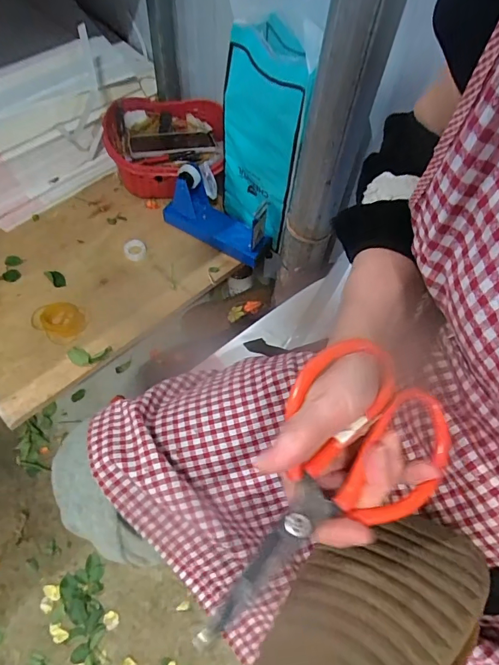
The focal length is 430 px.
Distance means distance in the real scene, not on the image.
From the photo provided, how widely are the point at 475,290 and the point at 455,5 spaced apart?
0.544 ft

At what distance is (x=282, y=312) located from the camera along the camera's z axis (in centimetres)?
67.5

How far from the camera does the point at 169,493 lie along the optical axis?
1.268 ft

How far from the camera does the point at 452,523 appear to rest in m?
0.320

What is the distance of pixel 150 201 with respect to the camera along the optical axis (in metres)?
0.830

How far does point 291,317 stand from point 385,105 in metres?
0.304

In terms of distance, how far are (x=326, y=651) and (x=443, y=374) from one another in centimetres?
20.5

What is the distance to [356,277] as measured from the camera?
30.7 cm

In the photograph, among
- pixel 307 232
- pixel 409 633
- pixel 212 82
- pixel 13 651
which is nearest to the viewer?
pixel 409 633

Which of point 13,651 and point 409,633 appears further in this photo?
point 13,651

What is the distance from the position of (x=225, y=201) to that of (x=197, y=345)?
0.371 meters

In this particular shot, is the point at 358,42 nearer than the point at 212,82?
Yes

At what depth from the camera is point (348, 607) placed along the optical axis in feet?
0.799

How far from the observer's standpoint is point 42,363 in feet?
2.222

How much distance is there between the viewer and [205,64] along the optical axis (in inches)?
38.98

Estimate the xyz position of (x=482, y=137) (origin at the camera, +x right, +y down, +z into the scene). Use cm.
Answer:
(10.5, -8.8, 19.3)

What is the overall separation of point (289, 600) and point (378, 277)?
213 mm

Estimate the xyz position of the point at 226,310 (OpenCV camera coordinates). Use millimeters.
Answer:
(-54, -50, 1004)

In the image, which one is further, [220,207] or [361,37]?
[220,207]

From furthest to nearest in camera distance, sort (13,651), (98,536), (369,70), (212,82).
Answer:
1. (212,82)
2. (13,651)
3. (369,70)
4. (98,536)

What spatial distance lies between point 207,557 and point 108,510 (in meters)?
0.110

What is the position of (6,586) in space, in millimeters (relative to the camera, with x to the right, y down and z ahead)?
(-447, 468, 792)

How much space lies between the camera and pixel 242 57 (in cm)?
57.5
